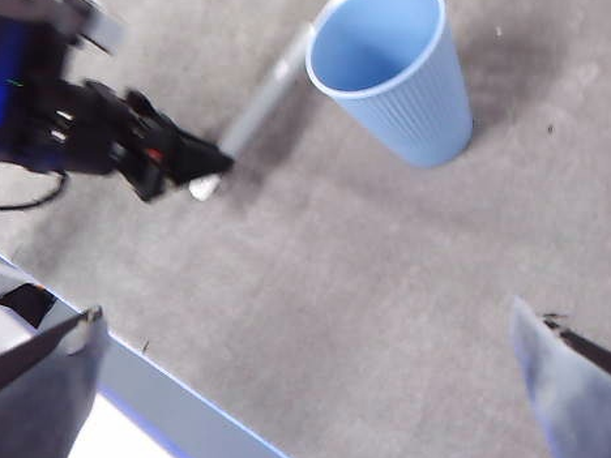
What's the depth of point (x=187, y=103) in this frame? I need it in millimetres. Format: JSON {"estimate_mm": 553}
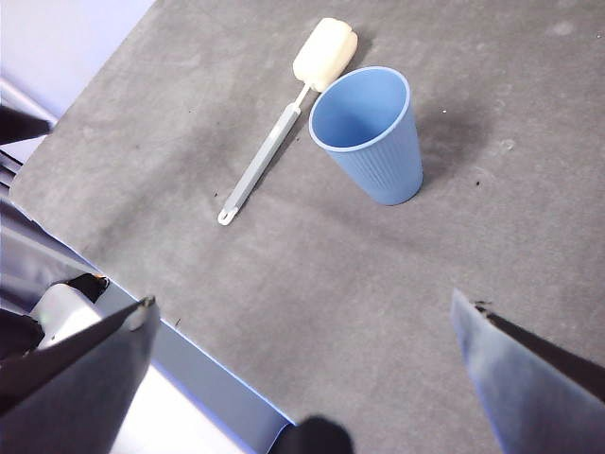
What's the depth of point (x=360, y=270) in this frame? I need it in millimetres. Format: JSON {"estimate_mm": 389}
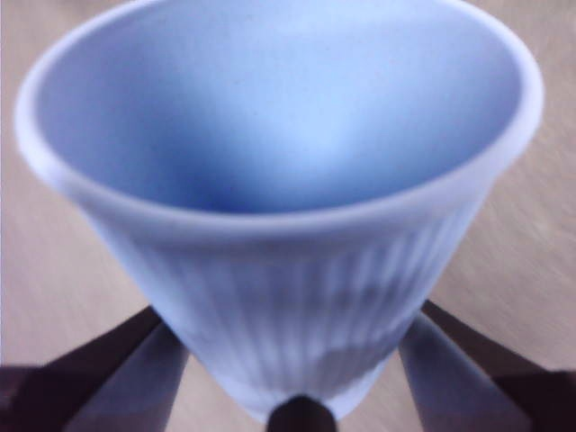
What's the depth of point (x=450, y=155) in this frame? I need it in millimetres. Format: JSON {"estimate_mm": 89}
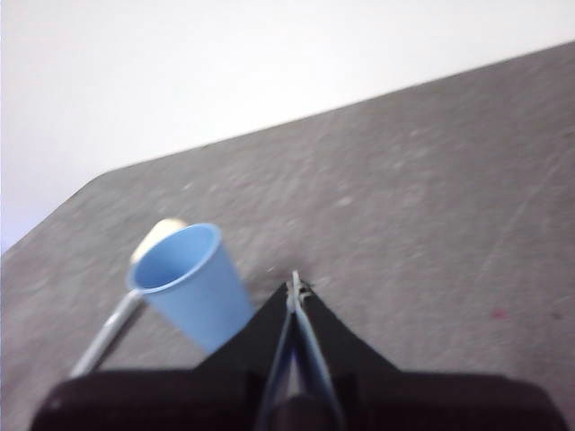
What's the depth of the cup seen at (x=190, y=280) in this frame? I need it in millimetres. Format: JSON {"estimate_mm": 309}
